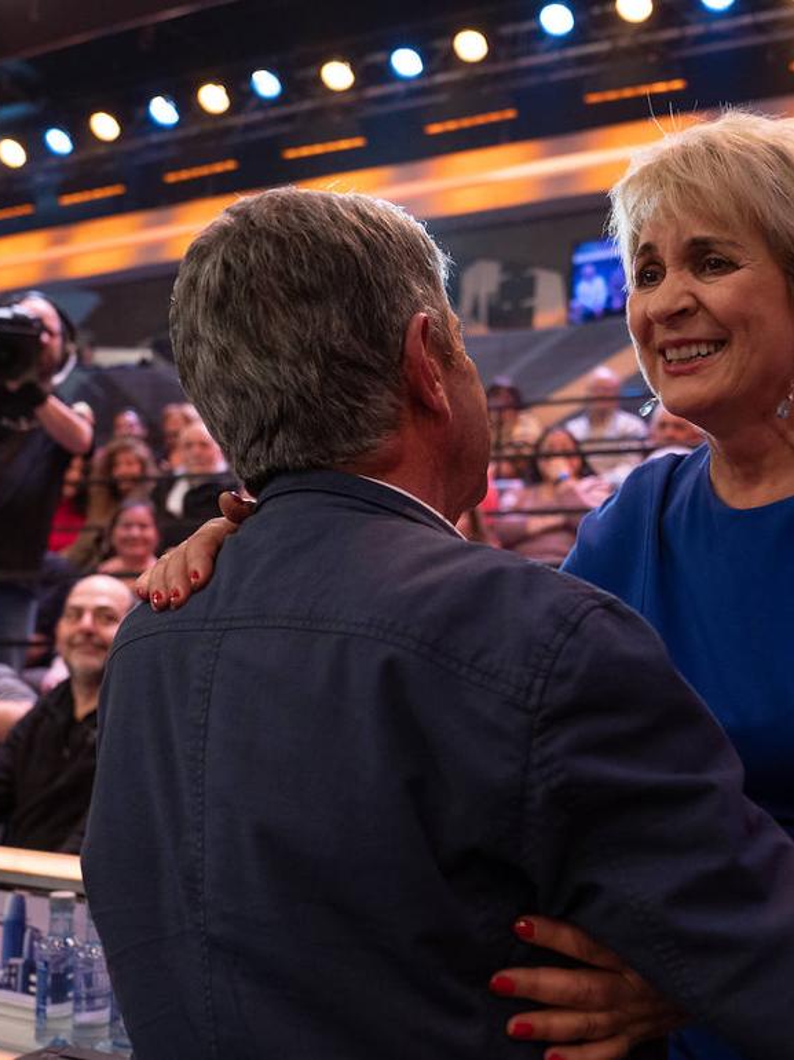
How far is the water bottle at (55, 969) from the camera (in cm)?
195.5
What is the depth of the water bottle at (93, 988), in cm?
194.7
